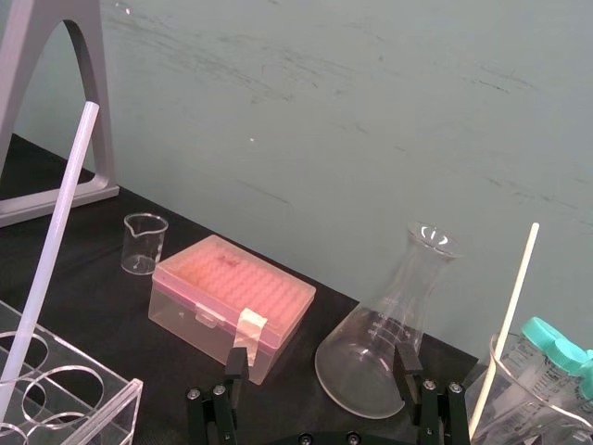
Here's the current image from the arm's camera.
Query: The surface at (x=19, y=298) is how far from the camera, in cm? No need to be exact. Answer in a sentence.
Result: In camera coordinates, the surface at (x=19, y=298) has a depth of 28 cm.
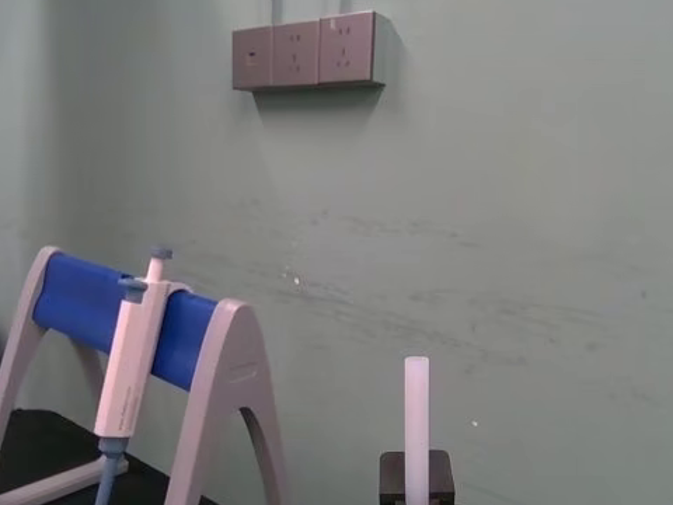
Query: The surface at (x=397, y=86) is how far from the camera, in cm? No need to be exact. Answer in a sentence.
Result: In camera coordinates, the surface at (x=397, y=86) has a depth of 73 cm.
